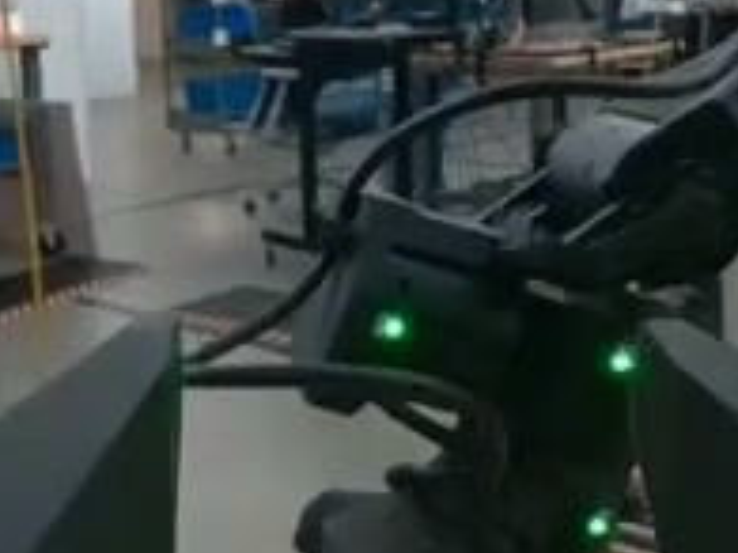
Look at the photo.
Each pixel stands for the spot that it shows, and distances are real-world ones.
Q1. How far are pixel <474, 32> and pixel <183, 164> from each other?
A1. 178.6 centimeters

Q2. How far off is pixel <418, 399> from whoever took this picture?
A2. 43.6 centimeters

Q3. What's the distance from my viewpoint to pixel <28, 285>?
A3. 472.8 centimeters

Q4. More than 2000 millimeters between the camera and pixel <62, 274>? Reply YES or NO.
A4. YES

